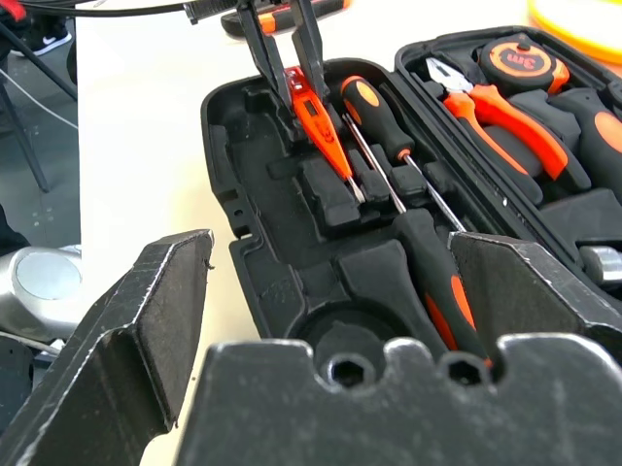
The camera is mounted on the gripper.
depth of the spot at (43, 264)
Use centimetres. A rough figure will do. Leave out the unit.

34

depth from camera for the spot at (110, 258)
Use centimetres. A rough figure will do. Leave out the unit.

23

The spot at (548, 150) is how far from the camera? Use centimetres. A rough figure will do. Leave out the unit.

24

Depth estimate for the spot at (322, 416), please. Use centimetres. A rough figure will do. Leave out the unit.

4

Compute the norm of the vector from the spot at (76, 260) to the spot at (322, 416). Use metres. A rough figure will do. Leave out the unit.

0.40

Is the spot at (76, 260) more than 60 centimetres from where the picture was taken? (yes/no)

no

